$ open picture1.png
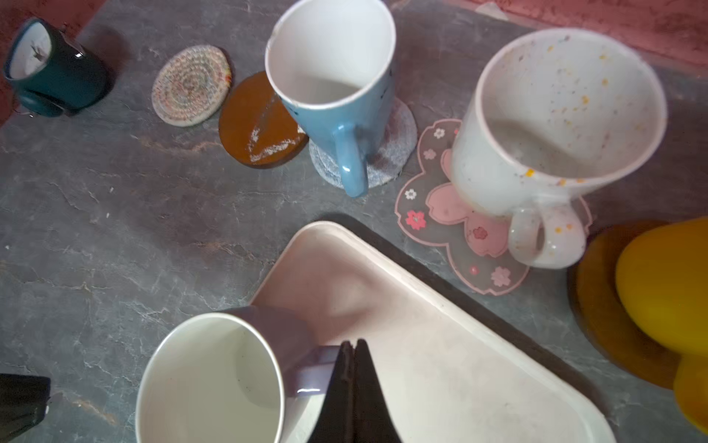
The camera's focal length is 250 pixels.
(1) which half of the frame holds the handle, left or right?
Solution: Right.
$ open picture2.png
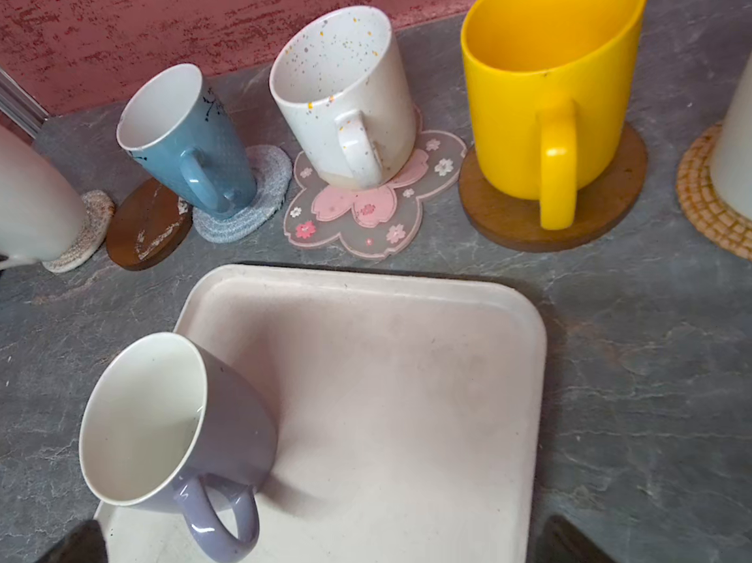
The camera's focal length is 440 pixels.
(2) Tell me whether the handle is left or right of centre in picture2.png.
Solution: Left.
